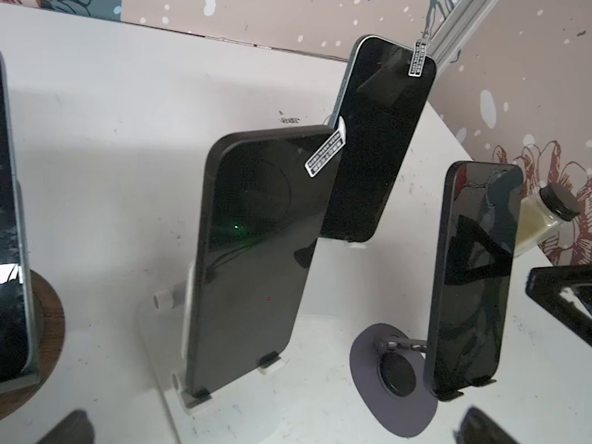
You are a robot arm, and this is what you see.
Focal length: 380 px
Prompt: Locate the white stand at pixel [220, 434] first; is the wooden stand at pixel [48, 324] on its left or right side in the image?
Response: left

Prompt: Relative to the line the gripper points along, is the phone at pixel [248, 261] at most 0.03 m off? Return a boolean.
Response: true

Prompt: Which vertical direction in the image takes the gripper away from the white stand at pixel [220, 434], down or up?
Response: up

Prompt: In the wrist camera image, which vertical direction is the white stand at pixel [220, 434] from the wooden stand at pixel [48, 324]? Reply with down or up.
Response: down

